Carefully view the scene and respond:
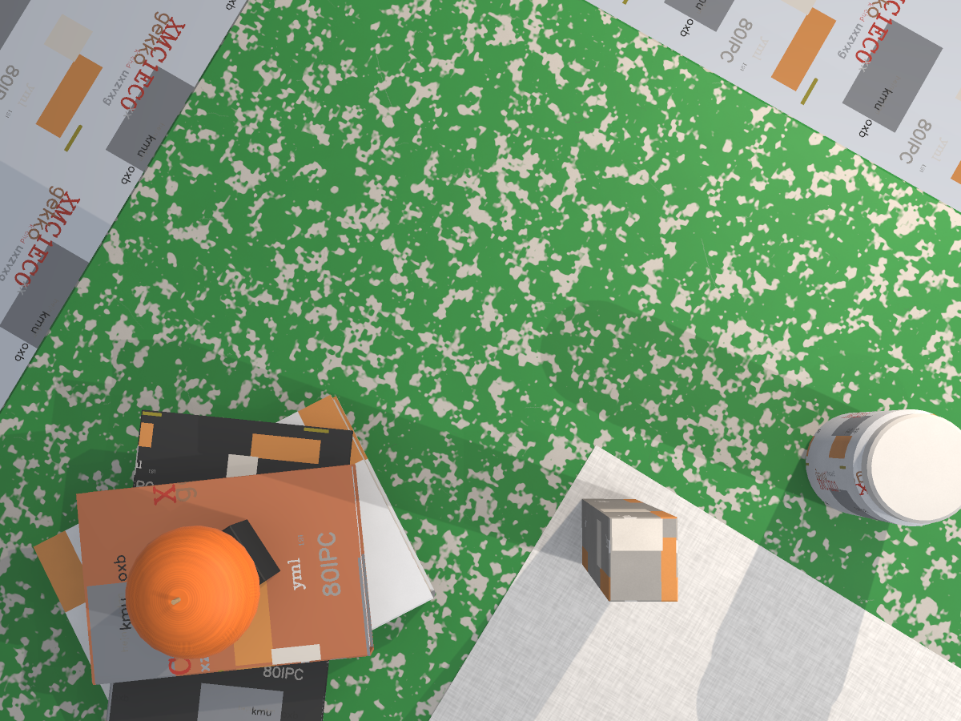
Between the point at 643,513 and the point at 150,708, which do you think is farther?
the point at 150,708

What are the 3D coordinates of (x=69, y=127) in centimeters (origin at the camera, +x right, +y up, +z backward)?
(-50.7, 28.7, -154.4)

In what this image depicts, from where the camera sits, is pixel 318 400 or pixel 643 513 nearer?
pixel 643 513

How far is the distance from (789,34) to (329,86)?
86.0cm

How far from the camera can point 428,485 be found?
2.791 ft

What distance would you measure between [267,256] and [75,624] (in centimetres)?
27.4

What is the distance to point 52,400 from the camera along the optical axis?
2.808 feet

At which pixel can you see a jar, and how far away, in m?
(888, 465), 0.714 m

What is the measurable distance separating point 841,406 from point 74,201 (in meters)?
1.04

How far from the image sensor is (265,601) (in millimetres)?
782

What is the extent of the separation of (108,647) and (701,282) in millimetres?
454

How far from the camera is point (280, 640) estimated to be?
2.560ft

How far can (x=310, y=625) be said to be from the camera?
0.78 metres

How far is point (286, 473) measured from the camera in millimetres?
786

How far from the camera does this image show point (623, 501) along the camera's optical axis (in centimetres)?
82.0

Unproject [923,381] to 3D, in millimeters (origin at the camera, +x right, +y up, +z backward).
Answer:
(302, -14, -853)

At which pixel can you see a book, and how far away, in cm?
[291, 602], 78.2 cm

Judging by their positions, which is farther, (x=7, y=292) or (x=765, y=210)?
(x=7, y=292)

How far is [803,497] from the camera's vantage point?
84.9 centimetres
